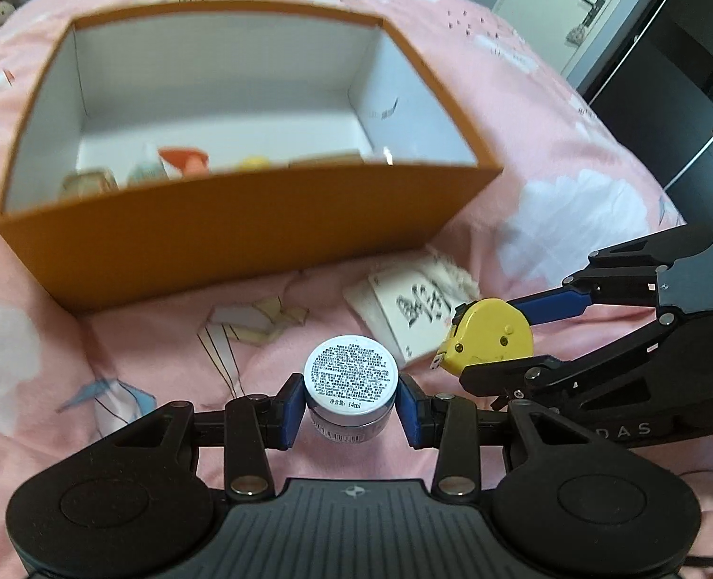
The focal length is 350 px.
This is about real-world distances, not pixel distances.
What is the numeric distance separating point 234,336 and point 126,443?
0.494 feet

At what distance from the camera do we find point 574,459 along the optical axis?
0.06 meters

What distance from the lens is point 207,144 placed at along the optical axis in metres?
0.27

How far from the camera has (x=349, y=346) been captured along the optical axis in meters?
0.15

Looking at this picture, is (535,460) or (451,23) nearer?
(535,460)

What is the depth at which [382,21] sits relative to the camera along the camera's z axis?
280 millimetres

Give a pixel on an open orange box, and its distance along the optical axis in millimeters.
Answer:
[239,233], 186 millimeters

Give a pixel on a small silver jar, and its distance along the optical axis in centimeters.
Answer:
(350,373), 13.8 centimeters

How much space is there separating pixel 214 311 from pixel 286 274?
5.9 cm

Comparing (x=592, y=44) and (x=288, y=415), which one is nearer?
(x=288, y=415)

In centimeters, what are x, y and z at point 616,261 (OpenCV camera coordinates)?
(14.8, -1.7, 16.0)

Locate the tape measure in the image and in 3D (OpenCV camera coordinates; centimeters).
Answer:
(490,335), at (7.3, 2.5, 18.2)

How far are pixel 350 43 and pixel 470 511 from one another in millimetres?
382

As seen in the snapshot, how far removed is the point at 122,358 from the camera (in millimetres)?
178

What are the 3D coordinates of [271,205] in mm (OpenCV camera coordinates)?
(-43, -43, 174)

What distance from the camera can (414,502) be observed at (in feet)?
0.18

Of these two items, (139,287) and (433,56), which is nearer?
(139,287)

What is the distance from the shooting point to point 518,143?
0.26 meters

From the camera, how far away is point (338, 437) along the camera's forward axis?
0.14 metres

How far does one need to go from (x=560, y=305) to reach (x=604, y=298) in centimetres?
2.7
